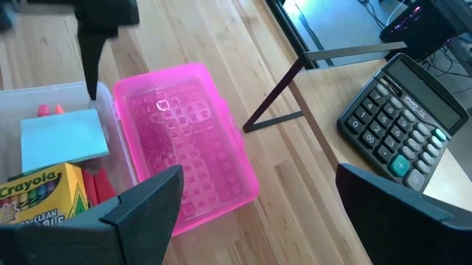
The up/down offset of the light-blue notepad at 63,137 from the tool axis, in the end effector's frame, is 1.6 inches down.
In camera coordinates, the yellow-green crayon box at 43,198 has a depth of 8.8 inches.
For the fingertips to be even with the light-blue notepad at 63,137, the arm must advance 5.7 inches.
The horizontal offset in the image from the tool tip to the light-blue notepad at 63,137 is 8.0 inches to the left.
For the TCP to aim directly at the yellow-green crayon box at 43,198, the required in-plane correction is 7.7 inches to the left and 3.1 inches down.
